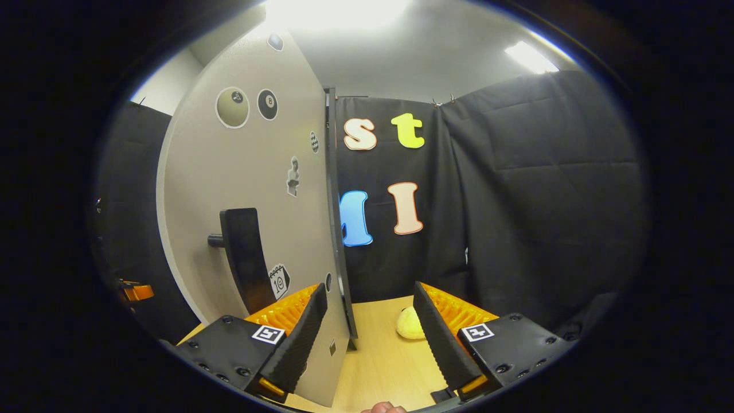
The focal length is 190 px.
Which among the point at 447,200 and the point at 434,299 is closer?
the point at 434,299

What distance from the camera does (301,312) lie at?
0.099 m

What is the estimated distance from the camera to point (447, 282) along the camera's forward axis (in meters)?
0.965

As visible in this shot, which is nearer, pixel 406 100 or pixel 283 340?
pixel 283 340

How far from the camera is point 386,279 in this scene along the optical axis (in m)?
0.944

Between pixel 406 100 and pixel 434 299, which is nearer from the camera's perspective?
pixel 434 299

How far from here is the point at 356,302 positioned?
883 millimetres

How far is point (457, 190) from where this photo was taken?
962mm

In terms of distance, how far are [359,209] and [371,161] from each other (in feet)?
0.987

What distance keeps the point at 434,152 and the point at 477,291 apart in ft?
3.181

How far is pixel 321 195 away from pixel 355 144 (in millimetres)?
669

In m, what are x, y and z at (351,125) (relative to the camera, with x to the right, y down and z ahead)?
(-0.095, -0.538, 0.917)

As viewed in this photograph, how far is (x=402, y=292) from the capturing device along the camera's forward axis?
0.970 m

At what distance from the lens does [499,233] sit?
739 mm

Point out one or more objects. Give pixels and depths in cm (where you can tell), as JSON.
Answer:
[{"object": "dark handle", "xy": [243, 258]}, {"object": "cabinet door", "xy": [252, 190]}, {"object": "yellow plush", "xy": [410, 324], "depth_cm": 52.3}]

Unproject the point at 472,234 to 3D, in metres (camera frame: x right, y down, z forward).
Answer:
(0.567, 0.143, 0.879)

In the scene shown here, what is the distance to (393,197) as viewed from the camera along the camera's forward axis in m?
0.966

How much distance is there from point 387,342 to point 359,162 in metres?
0.950
